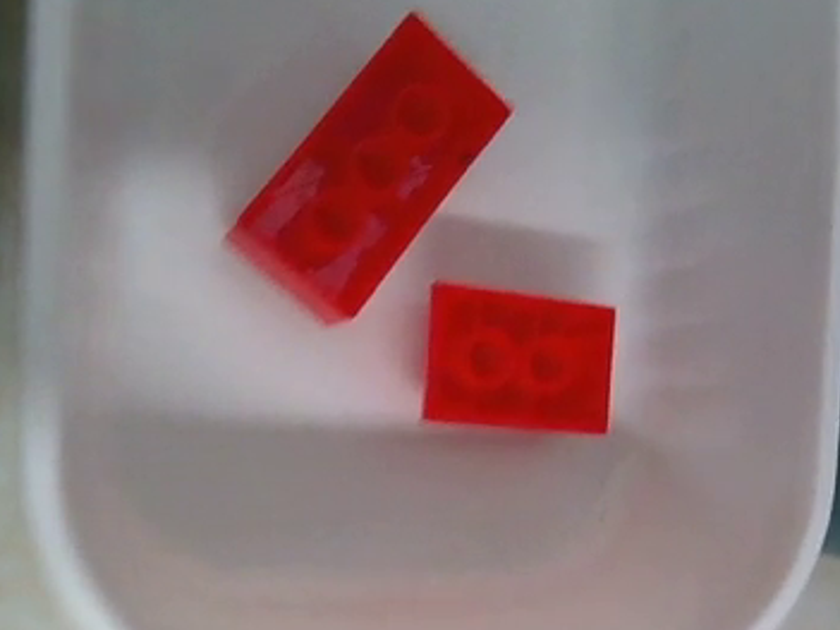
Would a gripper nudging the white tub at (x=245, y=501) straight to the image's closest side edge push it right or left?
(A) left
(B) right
A
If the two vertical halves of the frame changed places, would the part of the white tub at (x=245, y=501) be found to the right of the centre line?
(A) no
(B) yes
B
